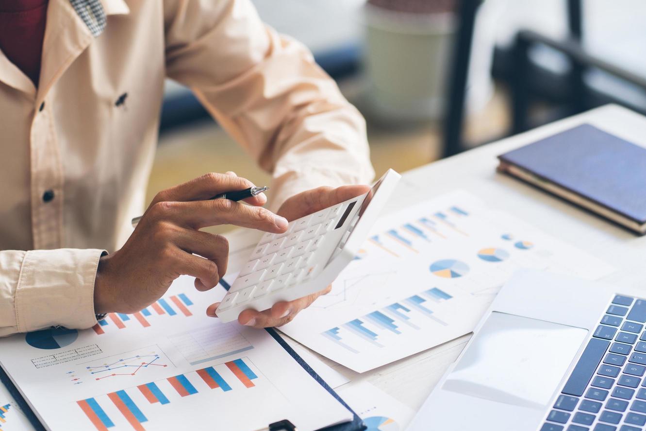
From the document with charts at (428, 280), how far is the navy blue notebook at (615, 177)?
About 28.0 centimeters.
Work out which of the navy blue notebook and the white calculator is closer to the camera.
The white calculator.
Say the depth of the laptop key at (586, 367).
About 101.8 centimeters.
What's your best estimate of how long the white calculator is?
About 19.7 centimeters.
